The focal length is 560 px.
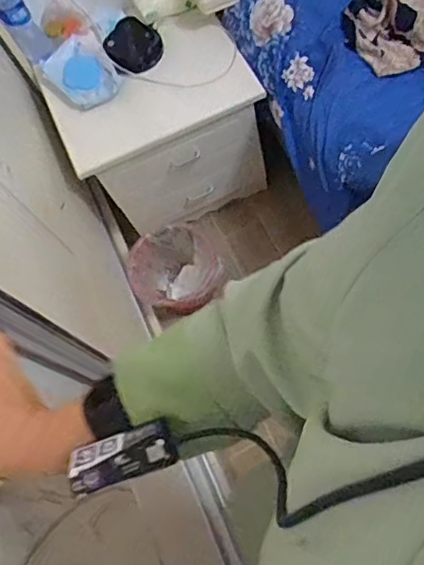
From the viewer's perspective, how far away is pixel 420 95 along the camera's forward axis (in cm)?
112.1

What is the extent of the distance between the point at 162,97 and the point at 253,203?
438 mm

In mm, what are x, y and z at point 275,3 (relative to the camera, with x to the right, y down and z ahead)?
(144, -650, 1226)

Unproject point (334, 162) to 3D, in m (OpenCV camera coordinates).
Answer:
(0.265, -0.260, 1.154)

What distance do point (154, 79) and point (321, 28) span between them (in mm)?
417

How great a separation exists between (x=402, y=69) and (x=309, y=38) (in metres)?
0.224

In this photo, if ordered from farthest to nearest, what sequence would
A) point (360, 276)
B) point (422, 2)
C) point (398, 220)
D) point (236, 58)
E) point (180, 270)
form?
point (180, 270)
point (236, 58)
point (422, 2)
point (360, 276)
point (398, 220)

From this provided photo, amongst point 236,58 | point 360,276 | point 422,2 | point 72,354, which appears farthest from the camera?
point 236,58

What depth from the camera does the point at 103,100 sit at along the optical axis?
1.295m

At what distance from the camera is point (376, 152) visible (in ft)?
3.523

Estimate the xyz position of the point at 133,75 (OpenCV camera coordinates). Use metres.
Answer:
(-0.182, -0.491, 1.308)

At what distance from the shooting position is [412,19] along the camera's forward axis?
1.132 metres

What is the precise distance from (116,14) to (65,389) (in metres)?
0.986

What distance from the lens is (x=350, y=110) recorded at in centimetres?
116.7

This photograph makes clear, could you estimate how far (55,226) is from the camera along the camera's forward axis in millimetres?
983

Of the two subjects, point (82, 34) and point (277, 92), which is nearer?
point (277, 92)

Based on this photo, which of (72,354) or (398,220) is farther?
(72,354)

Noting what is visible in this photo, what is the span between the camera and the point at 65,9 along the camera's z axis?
52.66 inches

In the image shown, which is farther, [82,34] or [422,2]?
[82,34]

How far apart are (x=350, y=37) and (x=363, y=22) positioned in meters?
0.043

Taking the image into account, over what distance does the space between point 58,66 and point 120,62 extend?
0.584 feet

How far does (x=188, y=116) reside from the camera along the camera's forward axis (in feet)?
4.498

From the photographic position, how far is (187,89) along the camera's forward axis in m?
1.329
